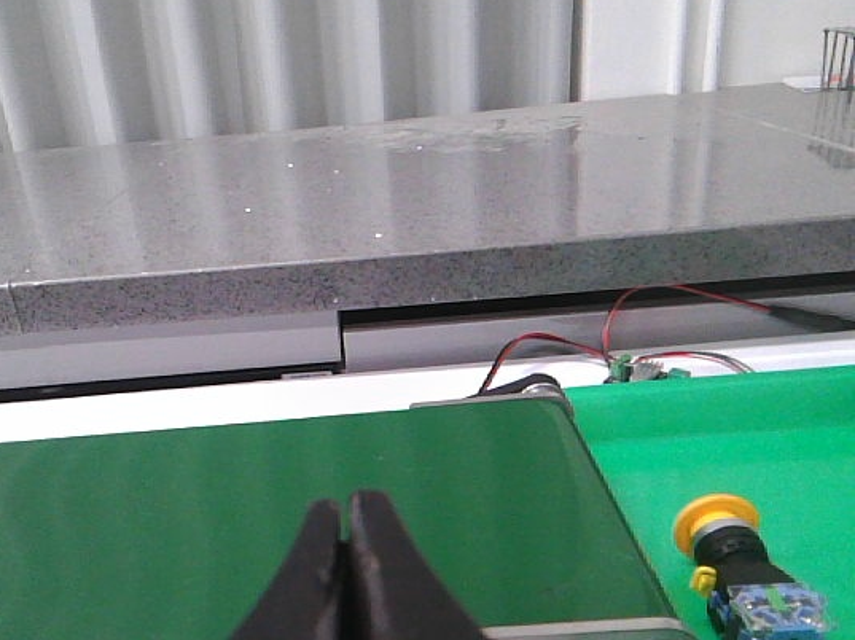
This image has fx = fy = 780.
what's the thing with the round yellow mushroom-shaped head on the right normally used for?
pressing to stop or switch a machine
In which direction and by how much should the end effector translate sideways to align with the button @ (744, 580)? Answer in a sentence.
The lateral shift required before the jaws line up with the button @ (744, 580) is 16.0 cm to the right.
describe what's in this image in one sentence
A dark gripper points at a dark green belt surface, with a yellow-headed push button on a bright green surface to the right, red and black wires behind, and a glossy grey countertop in the background.
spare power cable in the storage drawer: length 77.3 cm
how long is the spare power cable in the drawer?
77.3 cm
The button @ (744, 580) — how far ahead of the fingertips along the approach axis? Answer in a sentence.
Only counting the approach direction, the button @ (744, 580) is forward of the fingertip plane by 17.0 cm.
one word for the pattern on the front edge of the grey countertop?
speckled
